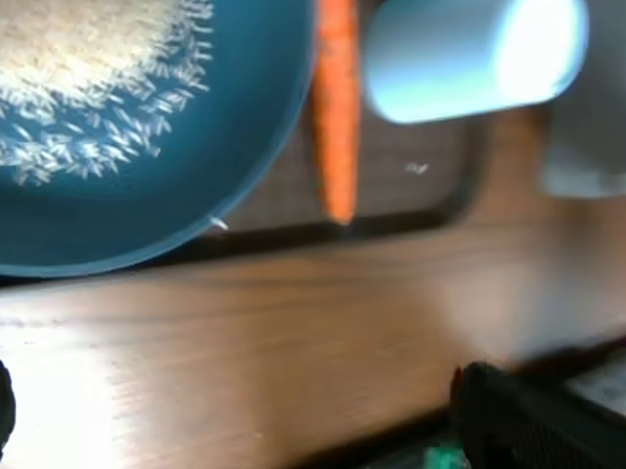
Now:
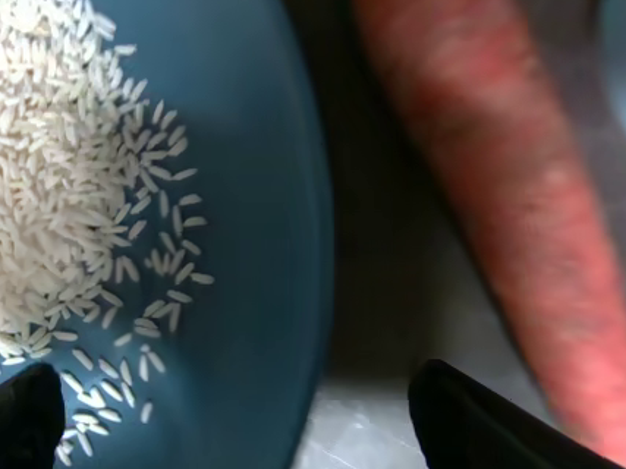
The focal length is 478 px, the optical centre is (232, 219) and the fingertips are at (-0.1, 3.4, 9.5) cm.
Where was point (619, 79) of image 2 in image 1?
[373, 56]
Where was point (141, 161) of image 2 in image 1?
[185, 14]
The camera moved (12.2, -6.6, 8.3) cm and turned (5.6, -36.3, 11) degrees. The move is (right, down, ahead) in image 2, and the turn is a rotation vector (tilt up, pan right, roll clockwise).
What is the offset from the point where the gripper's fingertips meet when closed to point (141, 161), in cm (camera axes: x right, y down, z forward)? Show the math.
In image 1: (185, 14)
Lens distortion: small
Without the rotation = (185, 14) rotated by (-5.6, 36.3, -11) degrees = (468, 29)
Parallax in x = 468 - 141 = 327 px
Pixels from centre = 468 - 232 = 236 px
Depth = (focal length × move right - pixels from centre × move ahead) / parallax = (478 × 12.2 - 236 × 8.3) / 327 = (5831.6 - 1958.8) / 327 = 3872.8 / 327 = 11.8 cm
Right of the camera = (x - centre x) × depth / focal length = (141 - 232) × 11.8 / 478 = -2.2 cm
Down from the camera = (y - centre y) × depth / focal length = (161 - 219) × 11.8 / 478 = -1.4 cm
Offset = (right, down, depth) - fingertips = (-2.2, -1.4, 11.8) - (-0.1, 3.4, 9.5) = (-2.1, -4.8, 2.3) cm
Would the fingertips close on that exact spot? no
